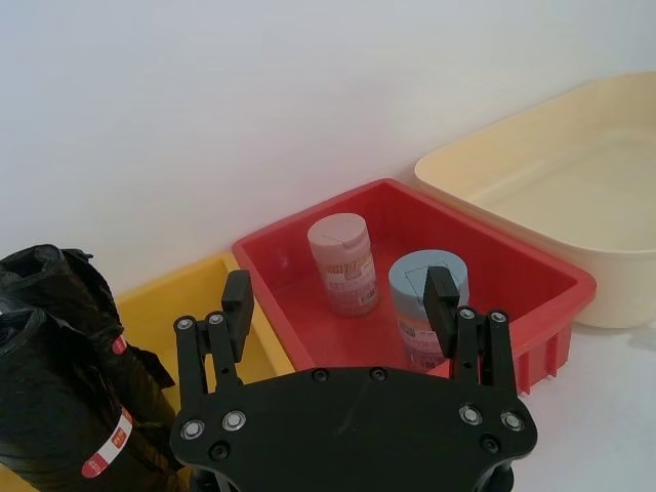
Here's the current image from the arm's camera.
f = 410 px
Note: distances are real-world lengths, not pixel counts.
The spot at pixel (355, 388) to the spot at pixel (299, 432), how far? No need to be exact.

2 cm

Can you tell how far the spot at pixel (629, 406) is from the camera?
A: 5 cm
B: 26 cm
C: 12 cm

B

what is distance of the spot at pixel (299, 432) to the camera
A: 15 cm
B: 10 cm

B

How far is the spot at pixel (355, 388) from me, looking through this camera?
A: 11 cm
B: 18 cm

A

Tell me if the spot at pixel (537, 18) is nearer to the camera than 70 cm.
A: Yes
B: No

A

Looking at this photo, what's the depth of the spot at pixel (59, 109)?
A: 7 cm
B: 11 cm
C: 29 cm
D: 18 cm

C

